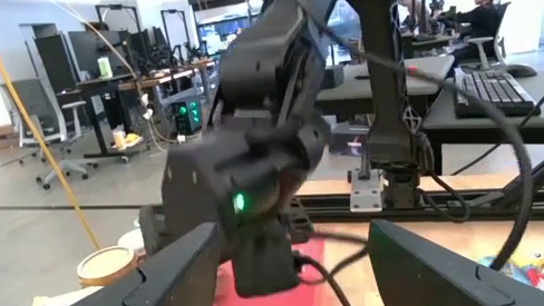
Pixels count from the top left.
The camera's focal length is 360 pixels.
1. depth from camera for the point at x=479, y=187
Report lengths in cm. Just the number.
63.4
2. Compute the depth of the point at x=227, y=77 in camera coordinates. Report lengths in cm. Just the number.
26.7
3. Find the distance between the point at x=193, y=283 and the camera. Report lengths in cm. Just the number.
7.6
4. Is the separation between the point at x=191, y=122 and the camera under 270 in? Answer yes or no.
Yes.
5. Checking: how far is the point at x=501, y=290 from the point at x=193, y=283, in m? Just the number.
0.059
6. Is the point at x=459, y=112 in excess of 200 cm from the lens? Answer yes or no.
No.
